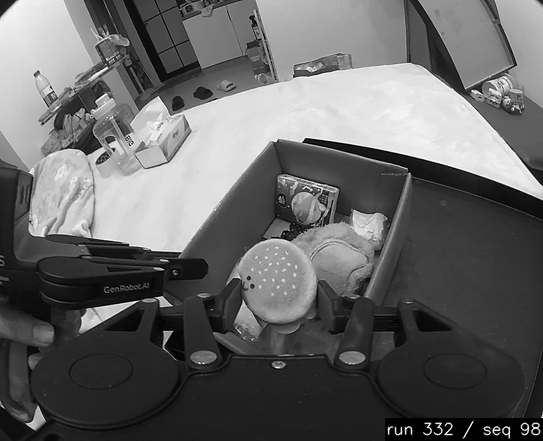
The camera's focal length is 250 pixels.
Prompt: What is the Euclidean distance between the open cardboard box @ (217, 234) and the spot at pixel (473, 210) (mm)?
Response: 324

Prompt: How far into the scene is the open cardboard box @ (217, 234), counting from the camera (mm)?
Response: 239

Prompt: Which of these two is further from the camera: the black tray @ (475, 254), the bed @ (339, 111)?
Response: bed

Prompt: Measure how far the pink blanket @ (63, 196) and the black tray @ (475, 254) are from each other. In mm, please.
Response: 912

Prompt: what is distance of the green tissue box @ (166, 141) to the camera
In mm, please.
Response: 526

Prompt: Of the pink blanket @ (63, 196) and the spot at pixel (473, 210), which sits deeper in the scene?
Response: pink blanket @ (63, 196)

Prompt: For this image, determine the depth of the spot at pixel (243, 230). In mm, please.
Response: 271

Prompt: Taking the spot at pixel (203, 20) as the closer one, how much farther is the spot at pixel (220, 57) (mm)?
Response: 385

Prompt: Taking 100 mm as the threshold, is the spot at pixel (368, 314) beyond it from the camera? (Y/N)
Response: N.

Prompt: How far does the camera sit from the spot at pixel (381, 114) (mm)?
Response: 448

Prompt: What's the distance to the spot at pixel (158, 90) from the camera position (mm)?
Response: 2549

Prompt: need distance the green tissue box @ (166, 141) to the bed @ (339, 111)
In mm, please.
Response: 393

